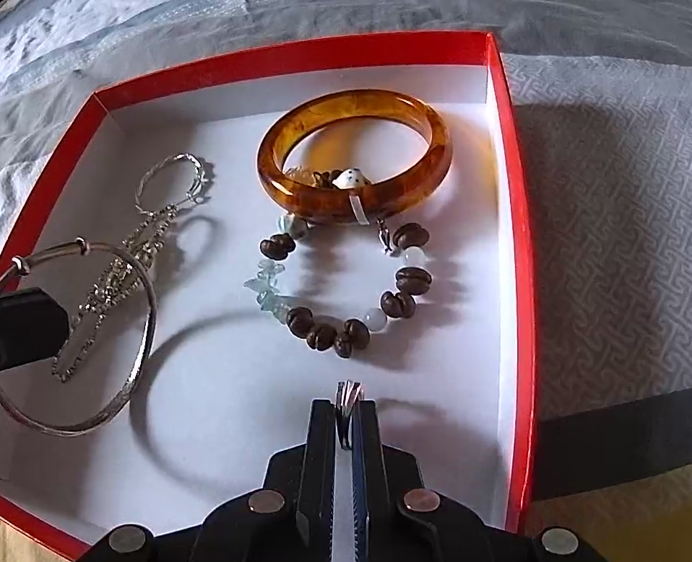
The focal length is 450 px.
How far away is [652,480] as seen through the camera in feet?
0.319

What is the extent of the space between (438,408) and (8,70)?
2.292 feet

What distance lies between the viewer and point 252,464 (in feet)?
0.430

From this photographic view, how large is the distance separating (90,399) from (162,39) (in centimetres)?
30.1

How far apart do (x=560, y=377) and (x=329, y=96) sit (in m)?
0.145

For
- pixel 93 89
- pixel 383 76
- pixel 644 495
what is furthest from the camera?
pixel 93 89

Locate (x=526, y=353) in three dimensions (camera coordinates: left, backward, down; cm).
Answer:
(-4.2, -9.7, 1.7)

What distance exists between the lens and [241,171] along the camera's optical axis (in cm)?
19.2

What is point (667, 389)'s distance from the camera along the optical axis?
0.109m

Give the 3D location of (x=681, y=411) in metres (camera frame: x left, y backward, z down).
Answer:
(-0.104, -0.104, 0.039)

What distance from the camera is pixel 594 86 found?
7.08 inches

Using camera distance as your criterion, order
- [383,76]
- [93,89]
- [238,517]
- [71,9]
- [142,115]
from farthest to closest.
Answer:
[71,9], [93,89], [142,115], [383,76], [238,517]

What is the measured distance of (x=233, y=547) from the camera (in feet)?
0.206

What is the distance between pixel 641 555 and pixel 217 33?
376 mm

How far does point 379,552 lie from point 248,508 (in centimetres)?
2.5

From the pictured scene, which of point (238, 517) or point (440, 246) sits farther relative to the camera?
point (440, 246)

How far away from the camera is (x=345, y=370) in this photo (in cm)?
14.1

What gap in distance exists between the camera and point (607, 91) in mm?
177

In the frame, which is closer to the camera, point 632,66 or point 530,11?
point 632,66

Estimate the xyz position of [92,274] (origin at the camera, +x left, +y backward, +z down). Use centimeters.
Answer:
(11.8, -18.3, -0.4)

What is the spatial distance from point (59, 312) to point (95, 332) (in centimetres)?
5.6

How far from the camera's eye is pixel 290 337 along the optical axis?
0.491ft

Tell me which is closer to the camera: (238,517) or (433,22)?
(238,517)
